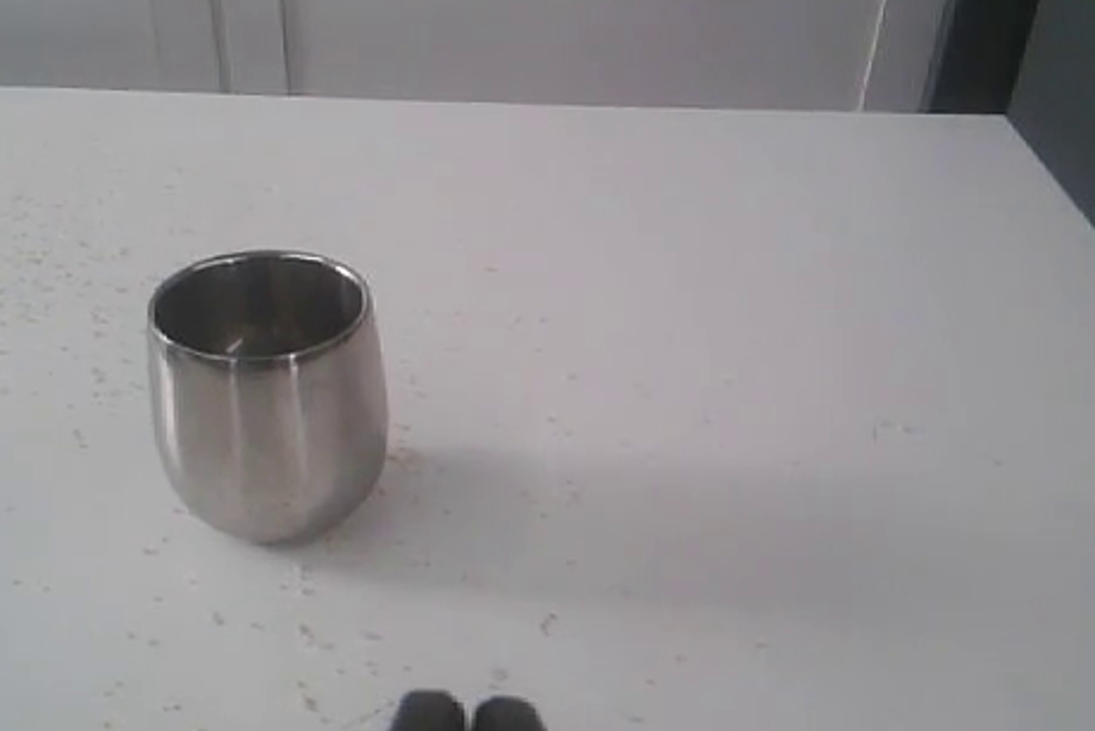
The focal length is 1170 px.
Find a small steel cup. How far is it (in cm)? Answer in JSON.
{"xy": [267, 382], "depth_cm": 34.9}
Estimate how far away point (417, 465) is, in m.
0.43
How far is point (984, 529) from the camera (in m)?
0.40
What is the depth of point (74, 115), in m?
0.69
